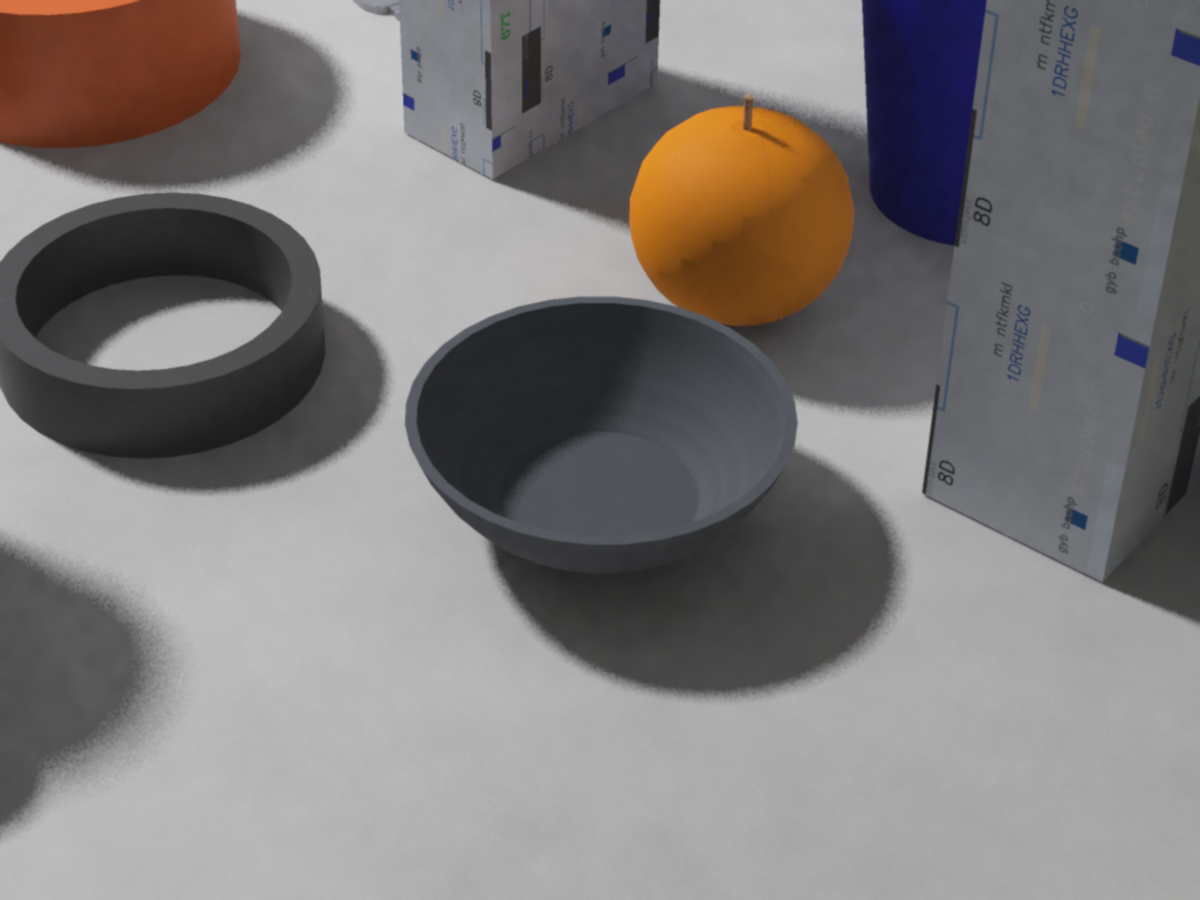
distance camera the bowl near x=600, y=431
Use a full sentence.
From the viewpoint of this photo, the bowl near x=600, y=431 is 0.678 meters away.
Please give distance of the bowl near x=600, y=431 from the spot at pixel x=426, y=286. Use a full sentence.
A string stretched from the bowl near x=600, y=431 to the spot at pixel x=426, y=286 would measure 0.088 meters.
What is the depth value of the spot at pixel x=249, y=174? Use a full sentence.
Relative to the camera, the spot at pixel x=249, y=174 sits at a depth of 0.778 meters.
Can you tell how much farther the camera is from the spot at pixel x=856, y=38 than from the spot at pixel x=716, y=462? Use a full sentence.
How much farther the spot at pixel x=856, y=38 is than the spot at pixel x=716, y=462 from the camera: 0.185 meters.
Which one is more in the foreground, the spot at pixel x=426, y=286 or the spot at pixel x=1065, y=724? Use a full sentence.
Measured from the camera, the closer of the spot at pixel x=426, y=286 and the spot at pixel x=1065, y=724 is the spot at pixel x=1065, y=724.
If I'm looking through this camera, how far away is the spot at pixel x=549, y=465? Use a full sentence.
The spot at pixel x=549, y=465 is at a depth of 0.666 meters.
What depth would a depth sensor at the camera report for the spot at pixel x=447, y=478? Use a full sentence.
By my estimate, the spot at pixel x=447, y=478 is 0.640 meters from the camera.
